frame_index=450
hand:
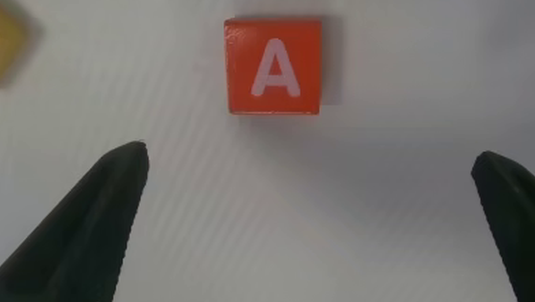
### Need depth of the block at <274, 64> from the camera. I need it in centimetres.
roughly 14.3 centimeters

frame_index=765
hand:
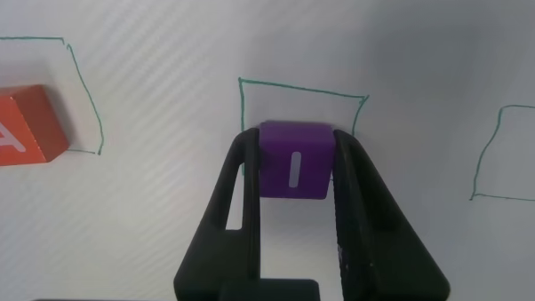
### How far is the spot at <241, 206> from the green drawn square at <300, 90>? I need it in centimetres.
roughly 6.6 centimeters

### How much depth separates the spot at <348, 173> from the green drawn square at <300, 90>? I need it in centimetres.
roughly 2.2 centimeters

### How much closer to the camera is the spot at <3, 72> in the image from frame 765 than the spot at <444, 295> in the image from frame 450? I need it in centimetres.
6.5 centimeters

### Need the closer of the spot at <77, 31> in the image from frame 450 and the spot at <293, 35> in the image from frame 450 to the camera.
the spot at <293, 35> in the image from frame 450

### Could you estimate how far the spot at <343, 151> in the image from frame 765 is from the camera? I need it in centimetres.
roughly 10.7 centimeters

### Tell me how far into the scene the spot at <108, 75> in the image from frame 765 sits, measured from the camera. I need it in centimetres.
roughly 11.7 centimeters

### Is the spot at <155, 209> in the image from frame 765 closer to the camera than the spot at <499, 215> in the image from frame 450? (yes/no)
no

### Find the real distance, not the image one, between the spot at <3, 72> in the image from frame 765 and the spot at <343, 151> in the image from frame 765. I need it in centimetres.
roughly 13.8 centimeters

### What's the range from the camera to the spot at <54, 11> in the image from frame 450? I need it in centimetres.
roughly 16.0 centimeters

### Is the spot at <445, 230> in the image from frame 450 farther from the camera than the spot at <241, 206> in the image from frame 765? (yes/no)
yes

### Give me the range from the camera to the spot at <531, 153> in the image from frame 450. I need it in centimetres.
roughly 15.8 centimeters

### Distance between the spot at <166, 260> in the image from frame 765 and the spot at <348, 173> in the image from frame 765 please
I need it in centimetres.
roughly 12.2 centimeters

